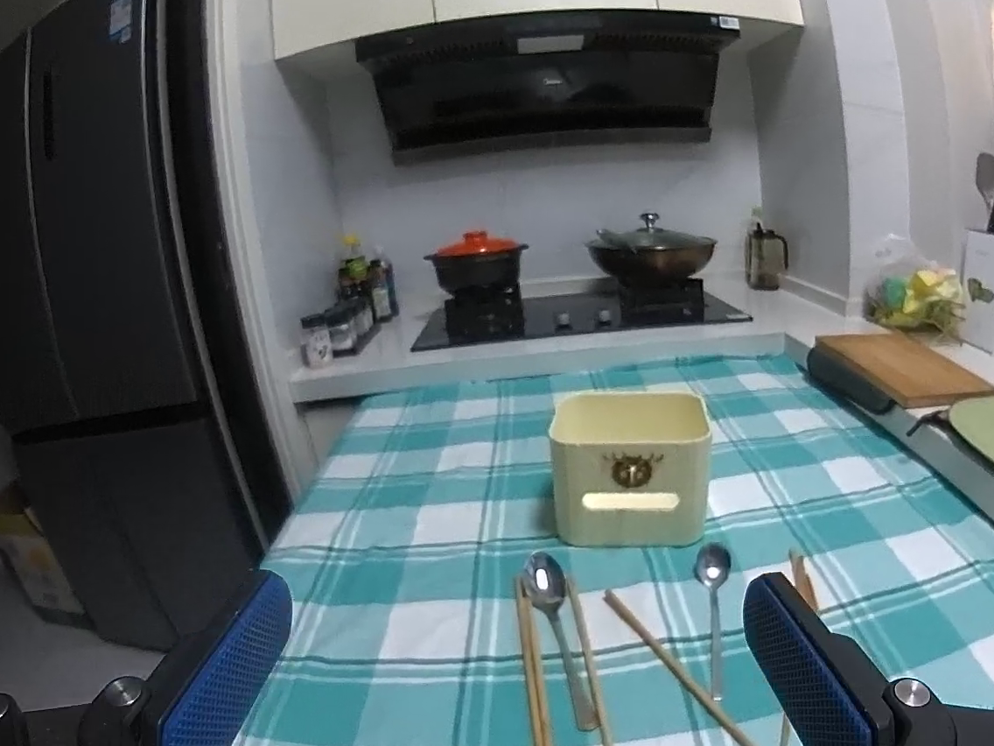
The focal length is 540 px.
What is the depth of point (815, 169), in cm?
107.2
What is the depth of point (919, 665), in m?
0.32
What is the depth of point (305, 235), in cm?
117.7
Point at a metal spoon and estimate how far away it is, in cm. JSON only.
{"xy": [545, 579], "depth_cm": 49.3}
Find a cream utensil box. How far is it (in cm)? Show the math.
Position in the image: (628, 453)
Opposite edges: (553, 469), (707, 467)
Size in pixels = sqrt((707 - 553)^2 + (469 - 467)^2) = 154 px
True size: about 15.3 cm
Distance from the camera = focal length * true size / size in pixels = 540 * 15.3 / 154 = 53.6 cm
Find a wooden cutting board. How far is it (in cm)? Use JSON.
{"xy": [920, 377], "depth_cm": 65.7}
